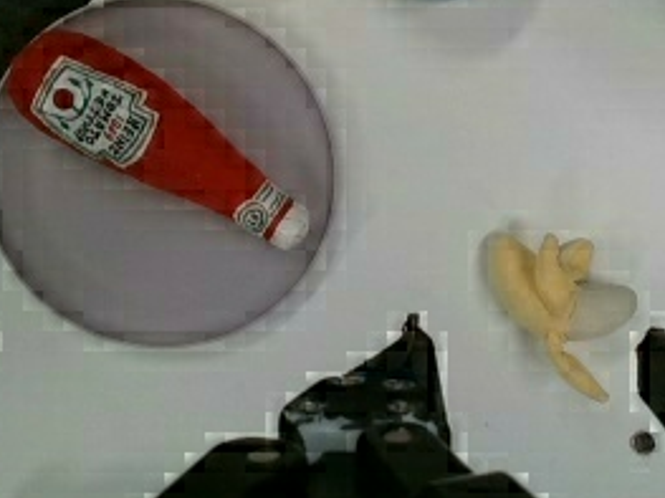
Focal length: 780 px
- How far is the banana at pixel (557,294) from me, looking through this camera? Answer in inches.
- Estimated at 22 inches.
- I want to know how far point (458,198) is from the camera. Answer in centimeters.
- That's 57 centimeters.
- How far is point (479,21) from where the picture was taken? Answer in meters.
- It's roughly 0.57 meters from the lens.
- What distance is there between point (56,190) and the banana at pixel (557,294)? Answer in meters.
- approx 0.37 meters
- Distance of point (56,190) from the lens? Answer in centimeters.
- I'd say 58 centimeters.
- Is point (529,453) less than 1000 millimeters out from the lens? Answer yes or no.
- Yes
